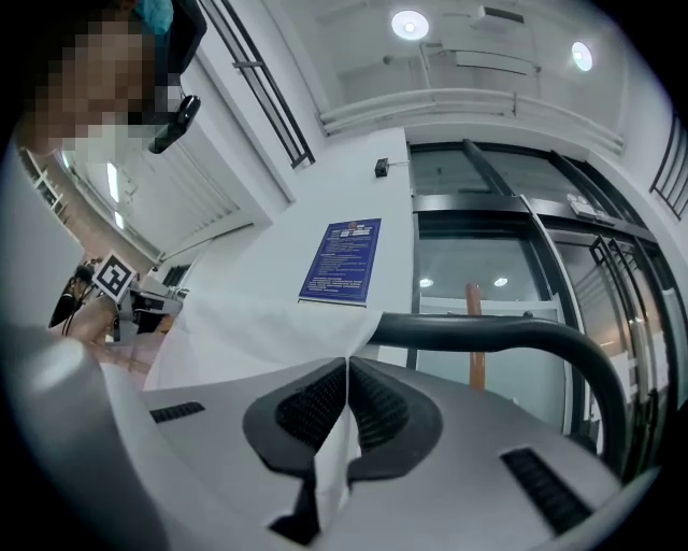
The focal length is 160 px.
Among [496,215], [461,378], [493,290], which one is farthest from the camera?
[496,215]

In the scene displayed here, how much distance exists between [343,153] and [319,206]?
1.306 meters

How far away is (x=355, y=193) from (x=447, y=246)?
785mm

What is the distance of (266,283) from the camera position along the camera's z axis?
0.824 meters

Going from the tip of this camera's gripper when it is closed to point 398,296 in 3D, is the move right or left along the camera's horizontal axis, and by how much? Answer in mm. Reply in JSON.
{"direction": "right", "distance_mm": 178}

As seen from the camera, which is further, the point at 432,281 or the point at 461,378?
the point at 432,281

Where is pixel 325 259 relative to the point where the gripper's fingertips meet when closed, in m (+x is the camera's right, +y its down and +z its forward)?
(-0.101, -0.138, 0.645)

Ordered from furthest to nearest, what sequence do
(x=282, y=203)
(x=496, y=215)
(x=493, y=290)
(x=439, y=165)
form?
1. (x=439, y=165)
2. (x=282, y=203)
3. (x=496, y=215)
4. (x=493, y=290)

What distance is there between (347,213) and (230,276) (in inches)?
37.14

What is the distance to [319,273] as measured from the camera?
714 mm

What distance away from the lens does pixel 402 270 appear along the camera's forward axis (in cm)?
59.2

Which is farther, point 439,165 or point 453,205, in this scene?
point 439,165

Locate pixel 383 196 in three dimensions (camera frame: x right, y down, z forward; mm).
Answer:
(209, -490, 906)

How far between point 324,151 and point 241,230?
192.3 cm

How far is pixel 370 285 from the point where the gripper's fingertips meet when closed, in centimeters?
50.0

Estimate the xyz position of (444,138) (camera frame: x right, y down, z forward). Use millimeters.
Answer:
(1572, -2288, 1945)

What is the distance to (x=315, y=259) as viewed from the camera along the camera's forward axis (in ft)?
2.547

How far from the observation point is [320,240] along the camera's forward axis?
85.5 centimetres

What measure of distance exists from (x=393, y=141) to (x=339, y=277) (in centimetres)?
191.5

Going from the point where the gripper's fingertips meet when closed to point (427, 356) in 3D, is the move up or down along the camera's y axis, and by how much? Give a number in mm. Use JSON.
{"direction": "down", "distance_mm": 335}

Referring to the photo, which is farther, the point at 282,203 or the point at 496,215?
the point at 282,203

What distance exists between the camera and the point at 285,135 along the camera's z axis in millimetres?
1504

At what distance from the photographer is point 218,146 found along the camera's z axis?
2.403 ft

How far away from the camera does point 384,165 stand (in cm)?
102.0

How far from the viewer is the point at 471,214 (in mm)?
1006

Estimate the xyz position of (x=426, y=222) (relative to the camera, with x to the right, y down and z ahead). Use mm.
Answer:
(607, -436, 1165)

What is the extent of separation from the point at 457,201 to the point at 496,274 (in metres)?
0.619
